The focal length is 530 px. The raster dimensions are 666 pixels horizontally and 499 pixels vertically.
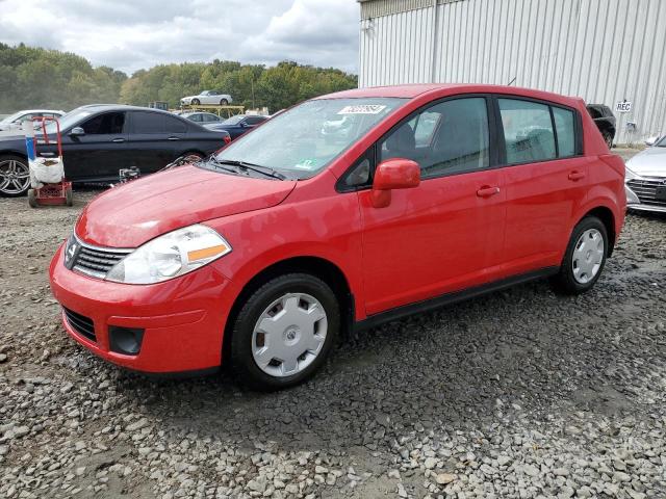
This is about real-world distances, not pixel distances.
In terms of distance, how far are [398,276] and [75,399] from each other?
1885mm

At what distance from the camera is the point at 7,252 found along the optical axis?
18.0 ft

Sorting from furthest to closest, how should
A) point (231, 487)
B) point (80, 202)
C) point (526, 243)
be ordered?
1. point (80, 202)
2. point (526, 243)
3. point (231, 487)

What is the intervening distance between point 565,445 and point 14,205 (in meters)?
8.27

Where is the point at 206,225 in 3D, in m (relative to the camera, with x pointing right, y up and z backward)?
(-0.61, 0.12, -2.56)

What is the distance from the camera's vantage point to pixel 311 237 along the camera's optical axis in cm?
273

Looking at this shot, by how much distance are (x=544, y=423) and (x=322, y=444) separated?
1.12 meters

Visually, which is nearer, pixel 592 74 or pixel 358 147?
pixel 358 147

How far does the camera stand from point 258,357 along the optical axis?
272cm

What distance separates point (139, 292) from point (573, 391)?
2.36m

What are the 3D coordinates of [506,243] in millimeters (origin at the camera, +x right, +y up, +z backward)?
(1193, 39, -3643)

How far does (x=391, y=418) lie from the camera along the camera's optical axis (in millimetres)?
2668

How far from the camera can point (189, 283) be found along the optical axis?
2.44 m

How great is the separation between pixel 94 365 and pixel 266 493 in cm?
152

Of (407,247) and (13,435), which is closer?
(13,435)

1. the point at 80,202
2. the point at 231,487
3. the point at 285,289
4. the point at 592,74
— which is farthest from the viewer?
the point at 592,74

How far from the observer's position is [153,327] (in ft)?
8.00

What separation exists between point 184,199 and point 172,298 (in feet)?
2.05

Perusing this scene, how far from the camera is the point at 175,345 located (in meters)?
2.49

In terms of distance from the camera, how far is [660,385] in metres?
3.02

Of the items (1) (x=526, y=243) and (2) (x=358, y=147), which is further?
(1) (x=526, y=243)

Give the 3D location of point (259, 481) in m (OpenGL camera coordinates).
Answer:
(-0.31, -0.98, -2.22)

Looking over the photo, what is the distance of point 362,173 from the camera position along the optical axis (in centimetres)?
296
